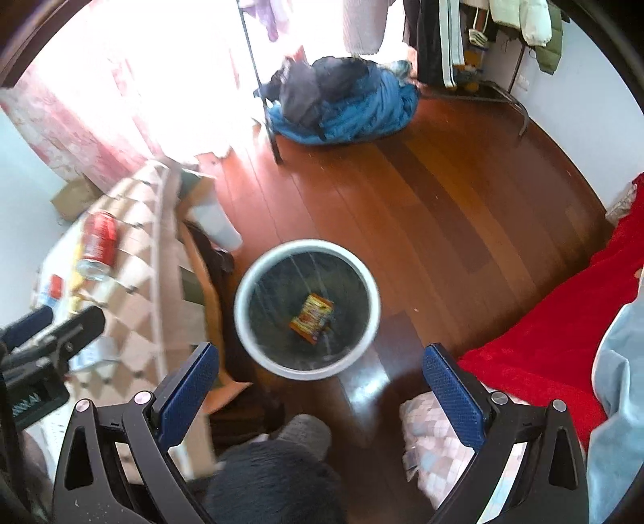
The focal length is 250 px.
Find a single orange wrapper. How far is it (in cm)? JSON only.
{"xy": [312, 317], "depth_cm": 62.4}
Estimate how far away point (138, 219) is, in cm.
32.9
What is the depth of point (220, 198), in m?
0.885
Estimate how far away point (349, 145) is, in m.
0.901
